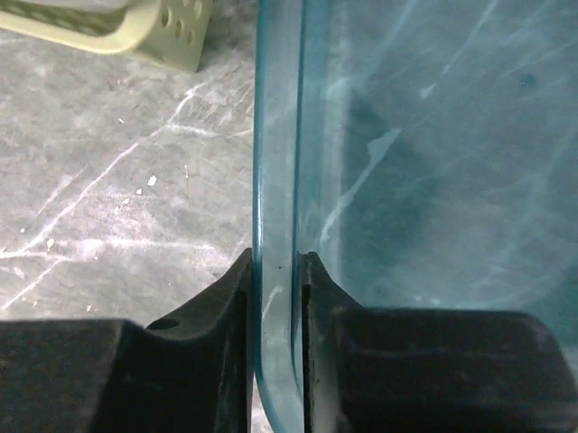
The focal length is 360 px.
How far off is the spot at 16,221 from whoever took this picture in cm? Roughly is fine. Answer in JSON.
Answer: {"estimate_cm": 23}
How far off is the translucent teal plastic tub at 406,180 from whoever took this picture in cm? Roughly is fine. Answer in JSON.
Answer: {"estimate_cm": 20}
How far off is the spot at 356,262 from whoever took this picture in cm? Roughly is fine. Answer in JSON.
Answer: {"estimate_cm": 21}
How far off is the spot at 488,85 from whoever took this picture in cm? Roughly is fine. Answer in JSON.
Answer: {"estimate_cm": 19}
